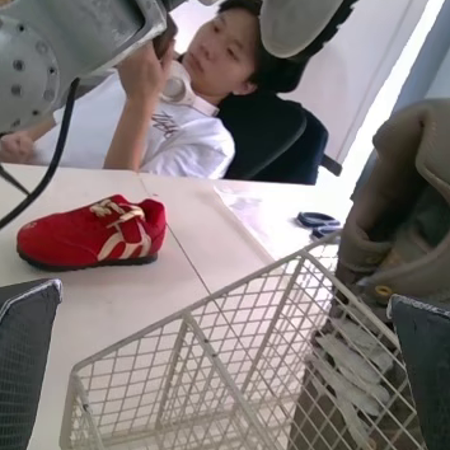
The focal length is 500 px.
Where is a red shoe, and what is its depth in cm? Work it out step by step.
Location: (112, 231)
Edges: (18, 238), (165, 226)
Span in the image = sqrt((165 - 18)^2 + (238 - 226)^2) = 147 px
True span: about 16.1 cm
Depth = focal length * true span / span in the image = 500 * 16.1 / 147 = 54.8 cm
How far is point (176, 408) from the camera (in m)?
0.377
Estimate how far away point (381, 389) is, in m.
0.261
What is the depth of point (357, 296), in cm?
25.7
